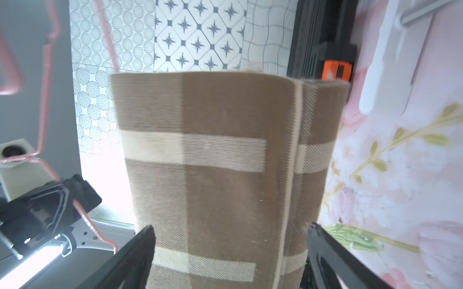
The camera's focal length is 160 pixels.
Please report the left/right offset of the scarf seen at x=225, y=150 from the gripper.
left 0.5 centimeters
Is it an upward or downward move in the gripper's image to point at the scarf seen at x=225, y=150?
up
From the tips of the fingers, how far forward along the approach axis is the scarf seen at x=225, y=150?
approximately 7.0 centimeters
